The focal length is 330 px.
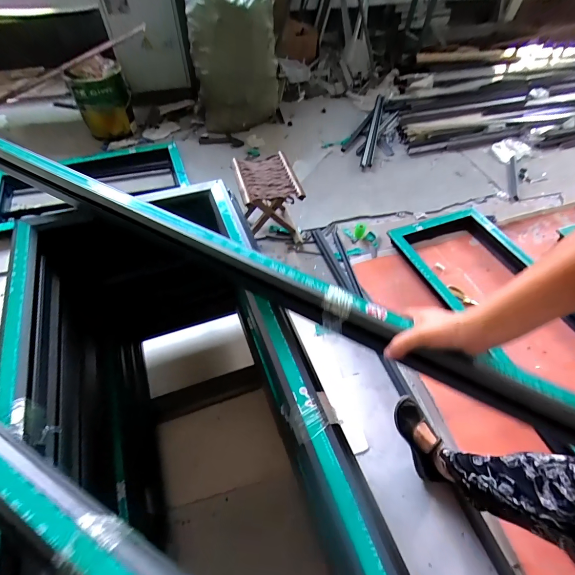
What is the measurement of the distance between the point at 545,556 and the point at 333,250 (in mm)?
1161

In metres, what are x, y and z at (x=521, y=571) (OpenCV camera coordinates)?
(0.581, 0.708, 0.817)

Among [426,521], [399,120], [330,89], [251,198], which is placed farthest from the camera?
[330,89]

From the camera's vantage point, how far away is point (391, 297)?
54.40 inches

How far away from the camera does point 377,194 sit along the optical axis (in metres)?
1.78

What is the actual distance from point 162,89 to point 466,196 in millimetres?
2009

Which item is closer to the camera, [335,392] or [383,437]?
[383,437]

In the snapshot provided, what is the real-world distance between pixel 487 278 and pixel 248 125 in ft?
5.37

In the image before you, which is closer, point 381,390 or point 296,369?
point 296,369

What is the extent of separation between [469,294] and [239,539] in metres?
1.18

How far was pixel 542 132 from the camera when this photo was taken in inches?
79.32

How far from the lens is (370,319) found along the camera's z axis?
47.9cm

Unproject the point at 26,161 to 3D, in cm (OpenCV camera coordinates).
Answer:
(-54.5, -26.3, 68.6)

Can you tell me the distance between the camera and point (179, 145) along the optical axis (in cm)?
193.7

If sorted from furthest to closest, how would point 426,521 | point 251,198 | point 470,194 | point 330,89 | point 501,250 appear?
point 330,89, point 470,194, point 501,250, point 251,198, point 426,521

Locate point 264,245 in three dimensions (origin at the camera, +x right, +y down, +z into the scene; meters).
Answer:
(-0.103, -0.192, 1.496)

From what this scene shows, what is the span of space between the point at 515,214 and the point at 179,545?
187.0 centimetres

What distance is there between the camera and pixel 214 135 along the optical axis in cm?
202.4

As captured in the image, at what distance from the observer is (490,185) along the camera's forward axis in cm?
178.3

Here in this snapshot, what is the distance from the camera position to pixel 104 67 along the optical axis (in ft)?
5.57

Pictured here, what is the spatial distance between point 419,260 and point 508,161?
3.657 feet

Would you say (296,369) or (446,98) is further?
(446,98)

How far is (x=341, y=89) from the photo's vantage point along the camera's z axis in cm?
237.4
